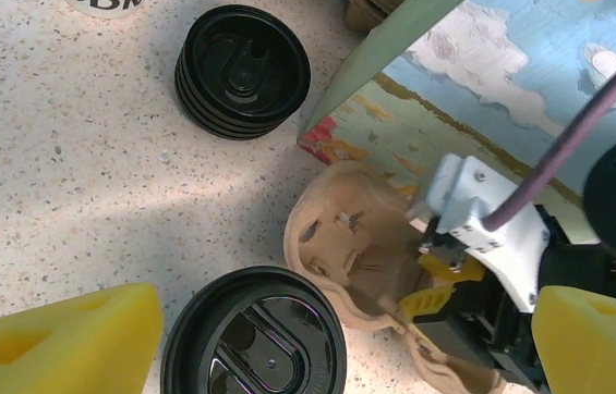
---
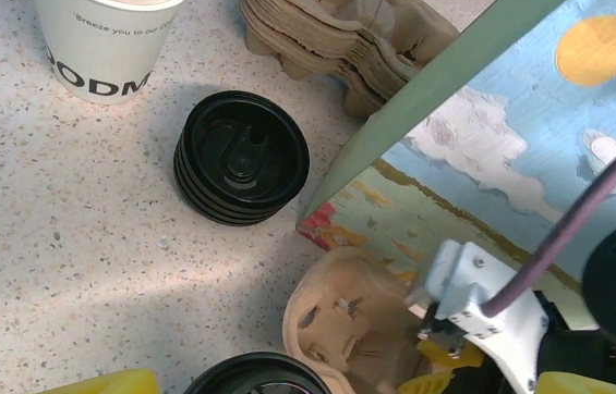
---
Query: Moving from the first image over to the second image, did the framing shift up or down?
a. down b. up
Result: b. up
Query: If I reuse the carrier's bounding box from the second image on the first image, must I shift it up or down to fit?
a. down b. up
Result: b. up
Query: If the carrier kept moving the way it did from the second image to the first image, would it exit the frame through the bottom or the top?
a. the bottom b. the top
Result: b. the top
